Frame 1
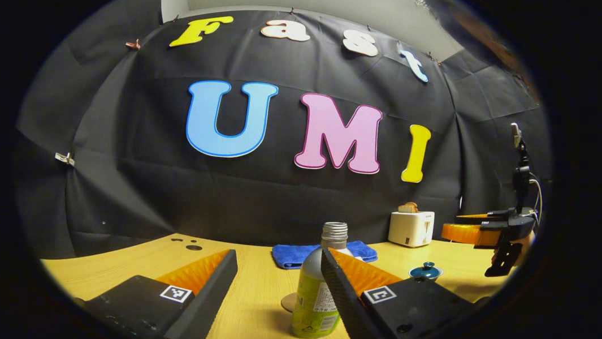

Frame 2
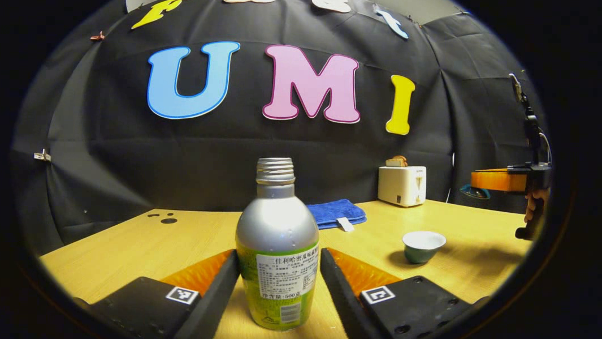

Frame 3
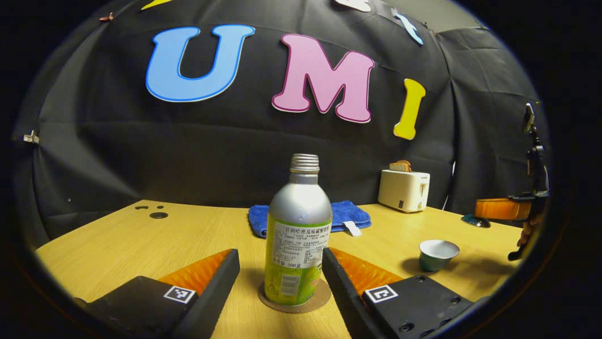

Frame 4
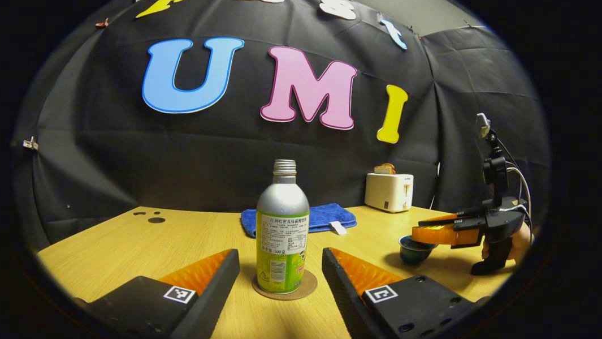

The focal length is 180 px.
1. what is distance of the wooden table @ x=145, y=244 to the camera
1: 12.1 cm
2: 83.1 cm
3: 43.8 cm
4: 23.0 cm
4
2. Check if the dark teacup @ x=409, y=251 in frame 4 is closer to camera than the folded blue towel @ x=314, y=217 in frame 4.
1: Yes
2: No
1
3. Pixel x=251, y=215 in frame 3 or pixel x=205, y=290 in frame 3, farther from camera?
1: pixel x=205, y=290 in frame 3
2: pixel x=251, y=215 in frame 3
2
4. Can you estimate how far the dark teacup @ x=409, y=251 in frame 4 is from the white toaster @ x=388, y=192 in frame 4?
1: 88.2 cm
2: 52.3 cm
2
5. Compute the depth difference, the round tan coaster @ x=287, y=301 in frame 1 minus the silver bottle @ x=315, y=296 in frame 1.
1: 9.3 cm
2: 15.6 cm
1
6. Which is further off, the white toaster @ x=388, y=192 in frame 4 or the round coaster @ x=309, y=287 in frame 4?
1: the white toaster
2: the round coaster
1
